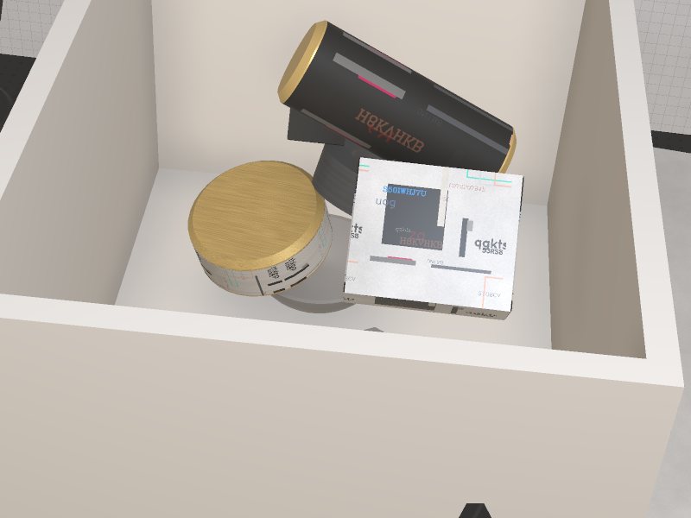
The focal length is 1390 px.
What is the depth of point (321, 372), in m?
0.547
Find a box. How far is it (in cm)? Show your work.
Position in the image: (434, 239)
Opposite edges: (350, 229), (516, 248)
Apparent size = sqrt((516 - 350)^2 + (248 - 229)^2) = 167 px
Actual size ≈ 9.1 cm
Depth = focal length * actual size / apparent size = 1390 * 9.1 / 167 = 75.7 cm
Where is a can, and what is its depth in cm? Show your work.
Position in the image: (389, 105)
Opposite edges: (293, 55), (498, 172)
Apparent size = sqrt((498 - 293)^2 + (172 - 55)^2) = 236 px
Actual size ≈ 13.5 cm
Depth = focal length * actual size / apparent size = 1390 * 13.5 / 236 = 79.5 cm
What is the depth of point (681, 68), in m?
1.262
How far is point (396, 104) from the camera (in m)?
0.777
